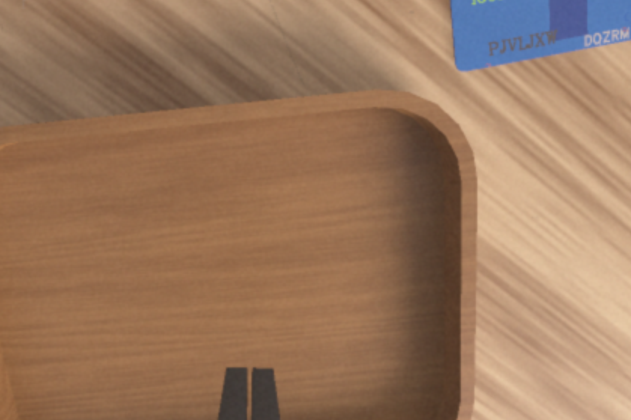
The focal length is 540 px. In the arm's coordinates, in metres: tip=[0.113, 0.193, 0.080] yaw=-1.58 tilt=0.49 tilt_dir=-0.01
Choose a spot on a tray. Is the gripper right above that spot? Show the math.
Tray: pixel (210, 279)
Where the gripper would land: (250, 293)
Offset right in the image ≈ -0.016 m
Offset up in the image ≈ 0.006 m
Image right, in the arm's axes = (cos(yaw), sin(yaw)) = (cos(-1.58), sin(-1.58)) = (-0.009, -1.000)
Image up, in the arm's axes = (-sin(yaw), cos(yaw)) = (1.000, -0.009)
Move = offset right × image right + offset up × image up = -0.016 × (-0.009, -1.000) + 0.006 × (1.000, -0.009) = (0.006, 0.016) m
Target = tip + move = (0.113, 0.193) + (0.006, 0.016) = (0.119, 0.209) m
Length of the move = √(0.006² + 0.016²) = 0.017 m
Lined up (within 0.02 m)? 0.017 < 0.02, so yes
